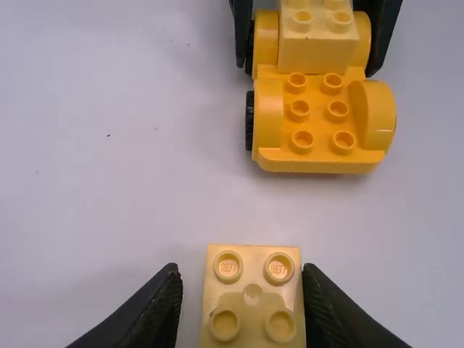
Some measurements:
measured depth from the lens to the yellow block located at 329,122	12 cm
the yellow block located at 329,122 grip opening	5 cm
